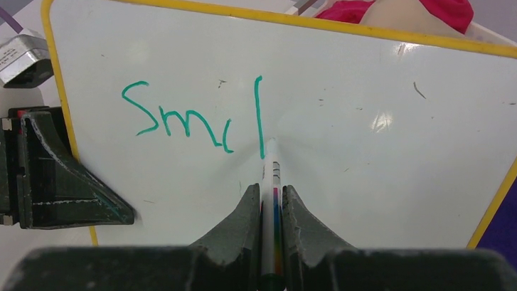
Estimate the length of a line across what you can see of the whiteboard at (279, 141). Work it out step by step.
Physical size ~ 34.7 cm
Opposite edges: (65, 112), (516, 173)
Size in pixels = sqrt((516 - 65)**2 + (173 - 112)**2) = 455 px
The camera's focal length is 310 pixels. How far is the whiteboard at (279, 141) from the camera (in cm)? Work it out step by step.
Distance = focal length * physical size / size in pixels = 310 * 34.7 / 455 = 23.6 cm
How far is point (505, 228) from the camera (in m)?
0.37
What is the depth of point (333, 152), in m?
0.23
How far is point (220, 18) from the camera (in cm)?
20.5
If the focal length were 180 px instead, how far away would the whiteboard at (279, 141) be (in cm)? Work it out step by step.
Distance = focal length * physical size / size in pixels = 180 * 34.7 / 455 = 13.7 cm
